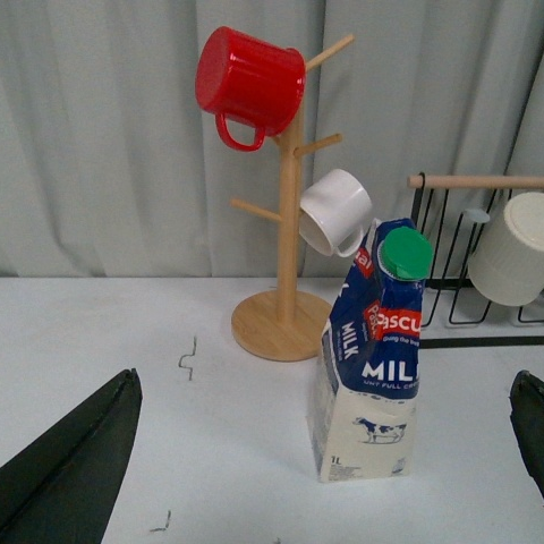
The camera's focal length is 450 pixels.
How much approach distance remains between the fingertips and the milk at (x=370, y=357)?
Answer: 0.147 m
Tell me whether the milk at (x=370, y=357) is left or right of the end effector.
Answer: right
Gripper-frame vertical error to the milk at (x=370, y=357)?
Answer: down by 0.118 m
